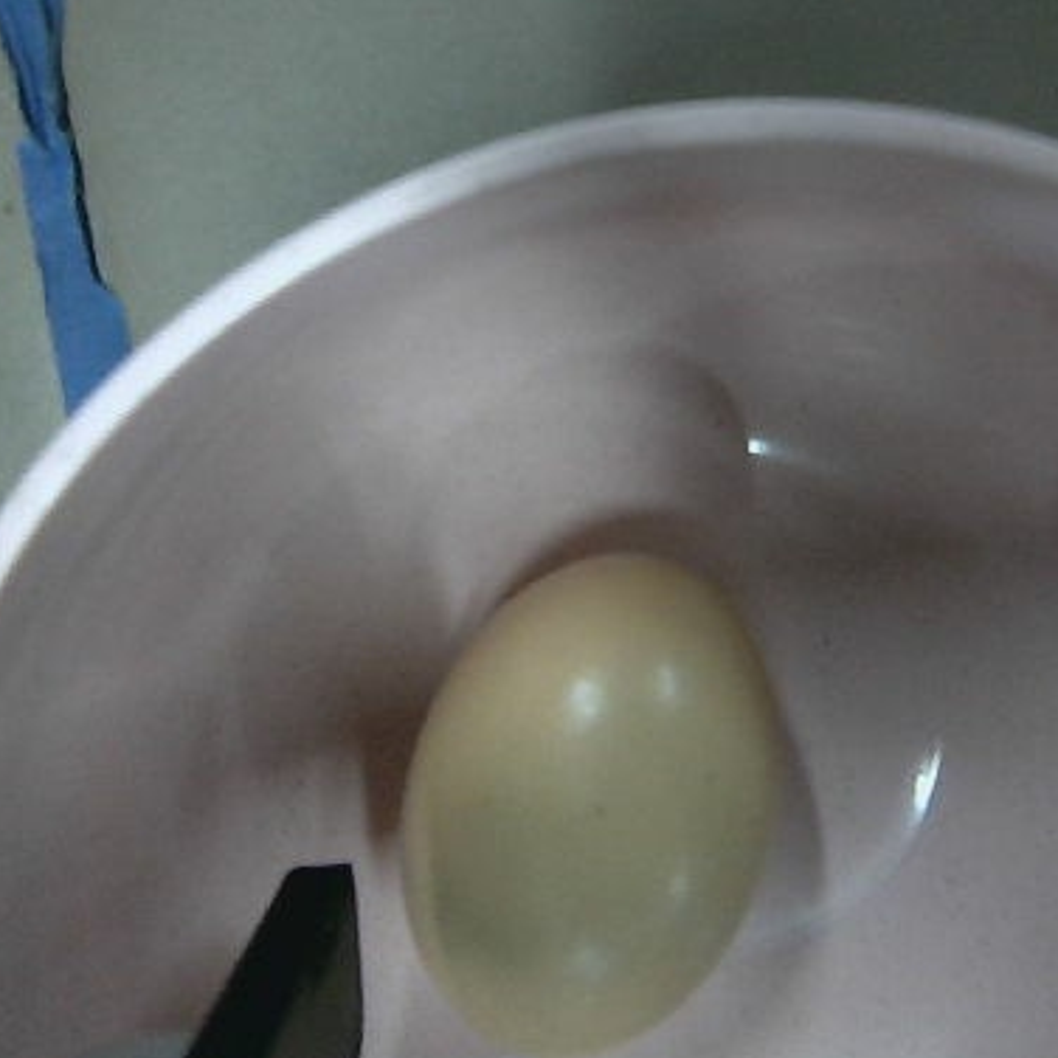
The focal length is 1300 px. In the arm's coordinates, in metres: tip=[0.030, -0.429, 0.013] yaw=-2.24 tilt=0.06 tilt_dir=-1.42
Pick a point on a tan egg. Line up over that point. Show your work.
Tan egg: at (589, 792)
Going straight down, the gripper lands at: (739, 897)
Gap right in the picture ≈ -0.017 m
Gap up in the picture ≈ 0.018 m
Picture right, in the arm's axes = (cos(yaw), sin(yaw)) = (cos(-2.24), sin(-2.24)) = (-0.620, -0.784)
Picture up, in the arm's axes = (-sin(yaw), cos(yaw)) = (0.784, -0.620)
Move = gap right × picture right + gap up × picture up = -0.017 × (-0.620, -0.784) + 0.018 × (0.784, -0.620) = (0.025, 0.002) m
New position = tip + move = (0.030, -0.429) + (0.025, 0.002) = (0.055, -0.427) m
Distance to move = √(0.025² + 0.002²) = 0.025 m
Lined up to begin with (within 0.02 m)? 0.025 ≥ 0.02, so no
